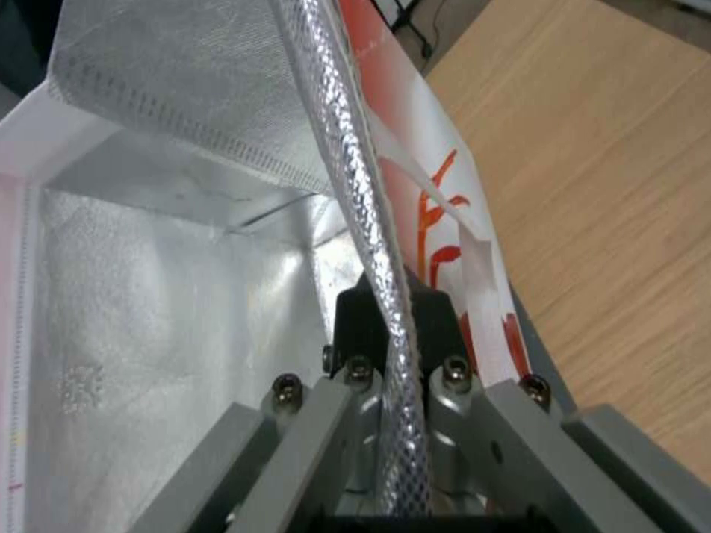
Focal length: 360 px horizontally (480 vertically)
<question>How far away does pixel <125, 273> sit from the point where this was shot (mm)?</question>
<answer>That's 215 mm.</answer>
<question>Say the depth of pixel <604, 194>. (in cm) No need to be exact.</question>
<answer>Pixel <604, 194> sits about 34 cm away.</answer>
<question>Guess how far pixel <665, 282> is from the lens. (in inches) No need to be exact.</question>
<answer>Somewhere near 11 in.</answer>
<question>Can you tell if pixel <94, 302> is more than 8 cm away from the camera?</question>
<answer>yes</answer>
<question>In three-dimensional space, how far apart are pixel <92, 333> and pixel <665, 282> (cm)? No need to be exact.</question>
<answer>Around 40 cm, point to point.</answer>
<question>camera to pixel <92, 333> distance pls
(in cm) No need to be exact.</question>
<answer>Pixel <92, 333> sits about 20 cm away.</answer>
